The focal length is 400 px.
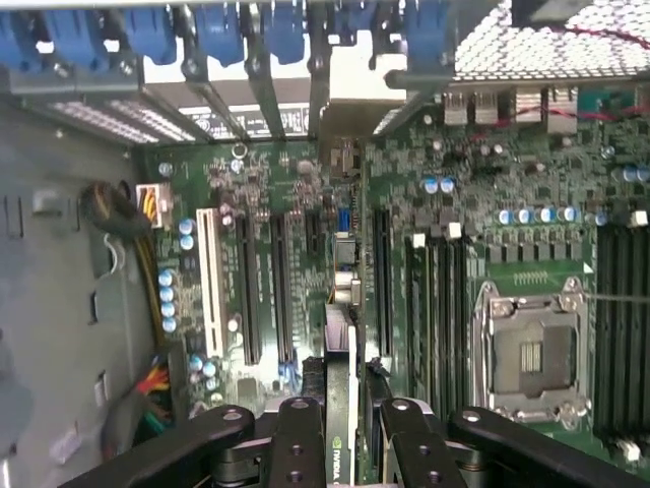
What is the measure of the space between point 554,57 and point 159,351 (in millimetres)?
250

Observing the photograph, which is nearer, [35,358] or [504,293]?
[35,358]

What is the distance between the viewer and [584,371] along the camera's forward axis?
0.259m

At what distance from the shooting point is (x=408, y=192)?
0.243m

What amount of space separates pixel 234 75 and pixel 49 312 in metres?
0.113

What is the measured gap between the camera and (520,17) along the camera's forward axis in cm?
11.1

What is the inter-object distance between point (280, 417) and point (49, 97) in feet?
0.416

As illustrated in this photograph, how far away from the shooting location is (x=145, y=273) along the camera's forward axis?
0.763 feet

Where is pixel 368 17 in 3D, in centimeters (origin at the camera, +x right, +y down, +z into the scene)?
(1.3, -7.0, 12.1)

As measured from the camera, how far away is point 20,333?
0.445 ft

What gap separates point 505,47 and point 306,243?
0.140m

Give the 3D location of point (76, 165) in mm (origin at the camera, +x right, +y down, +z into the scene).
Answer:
(-108, -37, 174)

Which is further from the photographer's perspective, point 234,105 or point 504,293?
point 504,293

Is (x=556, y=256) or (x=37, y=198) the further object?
(x=556, y=256)

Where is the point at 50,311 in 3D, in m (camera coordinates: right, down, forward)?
(-0.105, 0.024, 0.152)

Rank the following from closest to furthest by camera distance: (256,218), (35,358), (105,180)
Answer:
(35,358), (105,180), (256,218)

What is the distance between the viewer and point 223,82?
0.440 feet

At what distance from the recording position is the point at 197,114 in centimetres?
17.1

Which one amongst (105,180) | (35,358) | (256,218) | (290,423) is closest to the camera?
(290,423)

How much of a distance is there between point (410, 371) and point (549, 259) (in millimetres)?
113

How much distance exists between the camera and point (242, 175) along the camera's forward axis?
0.238m

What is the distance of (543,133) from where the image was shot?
220 millimetres

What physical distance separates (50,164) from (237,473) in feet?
0.451
